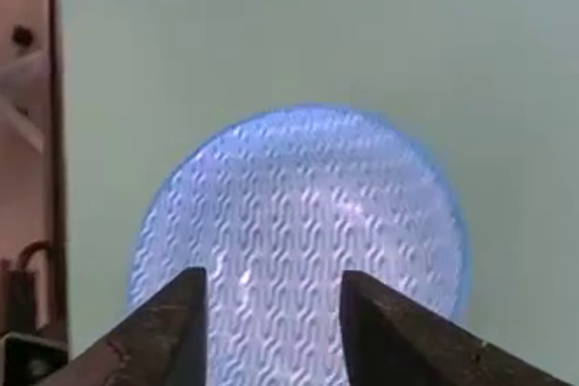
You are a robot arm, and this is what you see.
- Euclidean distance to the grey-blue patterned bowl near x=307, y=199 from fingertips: 11.2 cm
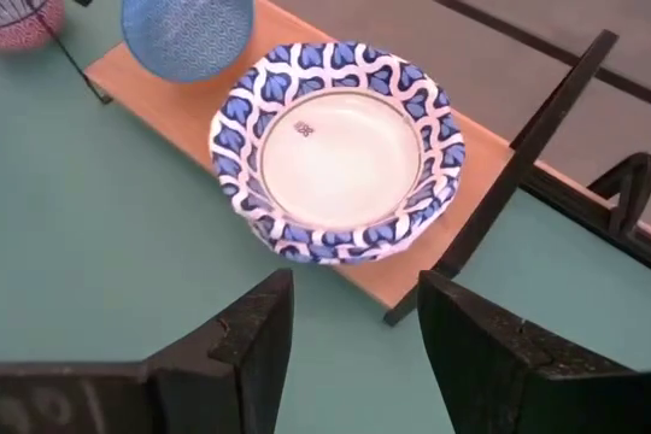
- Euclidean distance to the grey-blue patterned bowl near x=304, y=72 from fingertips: 26.5 cm
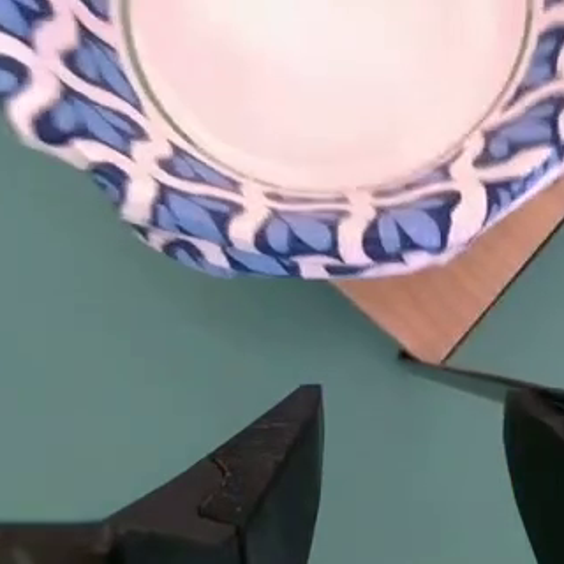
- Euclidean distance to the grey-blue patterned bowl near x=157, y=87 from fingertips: 13.1 cm
